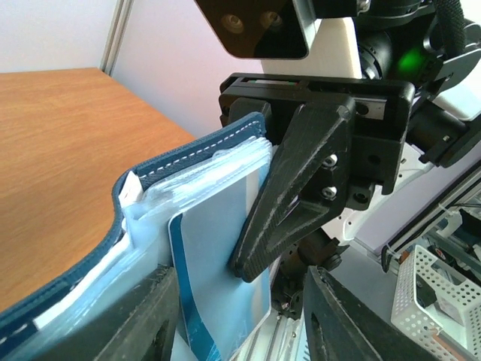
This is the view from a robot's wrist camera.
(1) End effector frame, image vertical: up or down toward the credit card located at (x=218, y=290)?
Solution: Down.
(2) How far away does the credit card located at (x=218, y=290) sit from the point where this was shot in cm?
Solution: Roughly 11.3 centimeters.
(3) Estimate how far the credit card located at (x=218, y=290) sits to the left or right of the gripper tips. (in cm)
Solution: Left 0.8 centimeters.
